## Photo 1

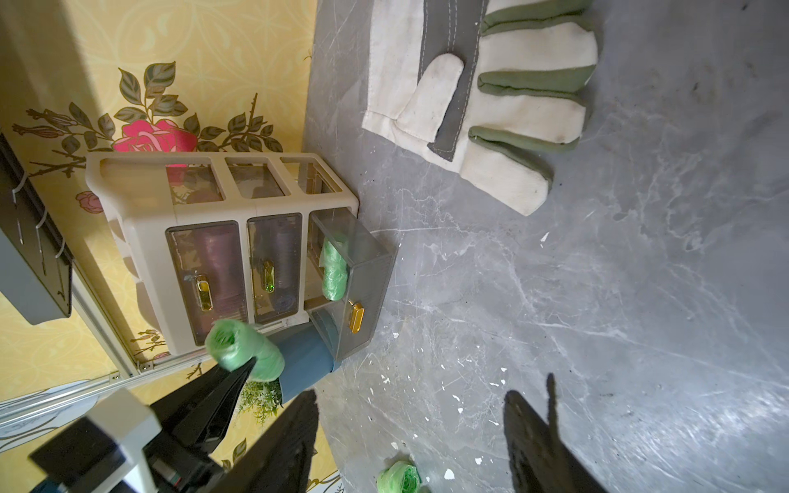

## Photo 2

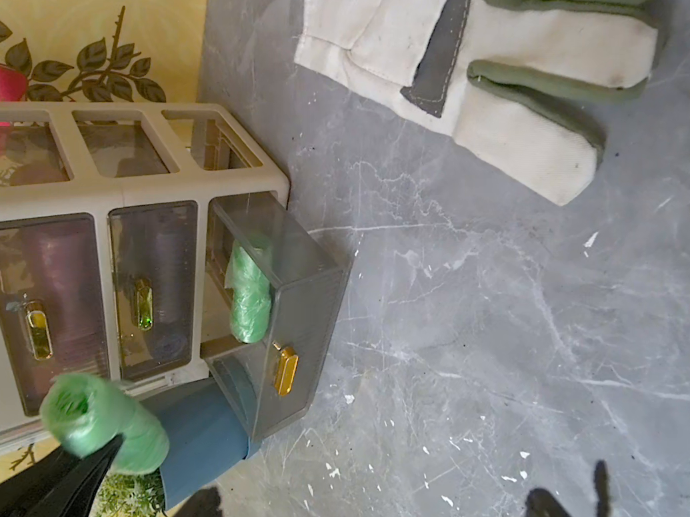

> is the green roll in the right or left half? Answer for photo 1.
left
